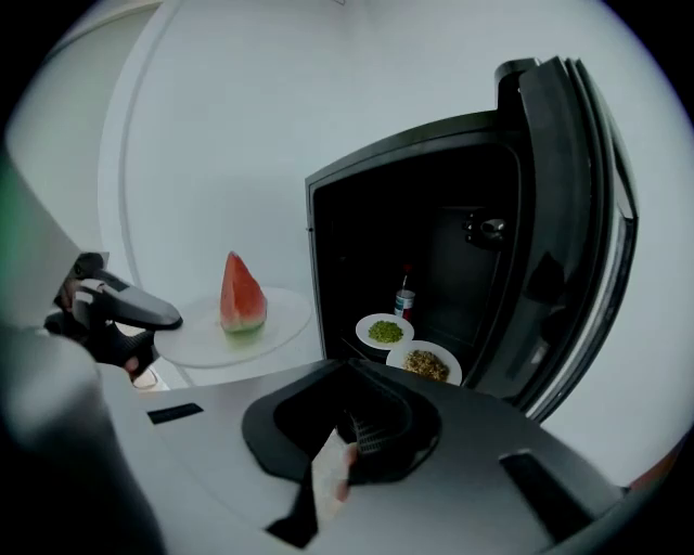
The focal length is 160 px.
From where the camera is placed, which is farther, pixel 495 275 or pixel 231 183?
pixel 231 183

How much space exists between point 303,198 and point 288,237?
16.2cm

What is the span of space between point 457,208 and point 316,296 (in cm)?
42.9

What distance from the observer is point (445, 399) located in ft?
0.164

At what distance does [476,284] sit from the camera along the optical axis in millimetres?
365

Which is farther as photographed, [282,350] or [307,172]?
[282,350]

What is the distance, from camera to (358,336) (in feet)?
1.288

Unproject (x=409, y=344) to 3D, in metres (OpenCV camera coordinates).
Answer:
(0.141, 0.150, 0.348)

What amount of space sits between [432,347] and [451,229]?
1.014 feet

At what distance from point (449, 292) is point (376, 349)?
271mm

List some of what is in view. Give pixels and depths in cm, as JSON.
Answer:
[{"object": "small bottle", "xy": [406, 298], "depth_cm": 49.3}]

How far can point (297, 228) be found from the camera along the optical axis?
1.984ft

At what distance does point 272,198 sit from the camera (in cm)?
52.1

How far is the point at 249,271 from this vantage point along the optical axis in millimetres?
539

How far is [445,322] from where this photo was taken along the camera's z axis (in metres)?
0.454

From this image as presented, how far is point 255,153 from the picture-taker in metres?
0.435

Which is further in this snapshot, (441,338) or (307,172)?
(307,172)

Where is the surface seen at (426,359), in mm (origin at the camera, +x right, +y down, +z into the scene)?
(159, 163, 292)
